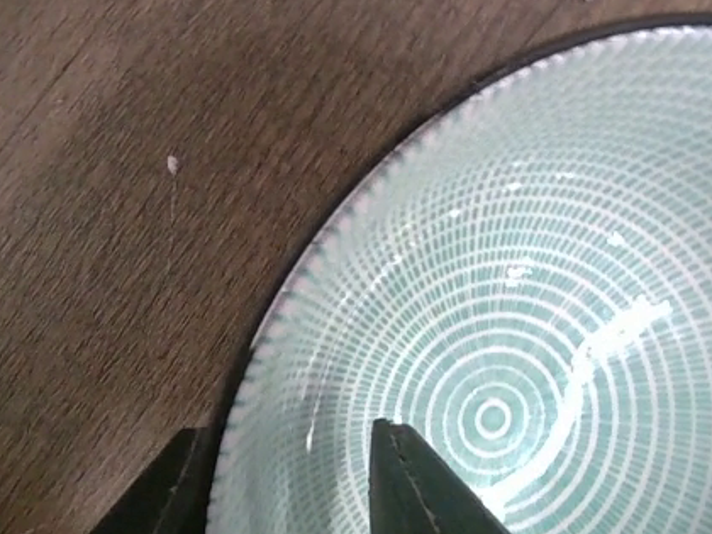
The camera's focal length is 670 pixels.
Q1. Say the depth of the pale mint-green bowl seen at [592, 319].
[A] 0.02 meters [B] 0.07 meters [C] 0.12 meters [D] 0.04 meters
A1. [C]

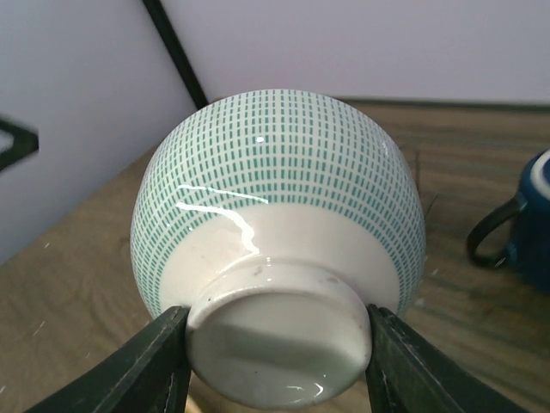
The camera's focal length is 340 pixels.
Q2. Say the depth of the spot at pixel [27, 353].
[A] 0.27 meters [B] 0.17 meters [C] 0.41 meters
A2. [C]

